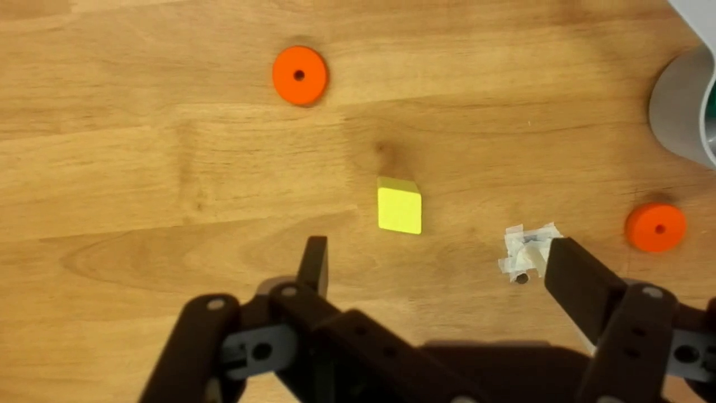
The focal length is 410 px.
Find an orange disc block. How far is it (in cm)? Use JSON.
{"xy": [299, 65], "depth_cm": 26.8}
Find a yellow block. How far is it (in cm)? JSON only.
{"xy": [399, 193], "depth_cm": 26.6}
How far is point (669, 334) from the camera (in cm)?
9.1
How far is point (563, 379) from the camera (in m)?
0.09
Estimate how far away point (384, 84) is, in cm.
28.0
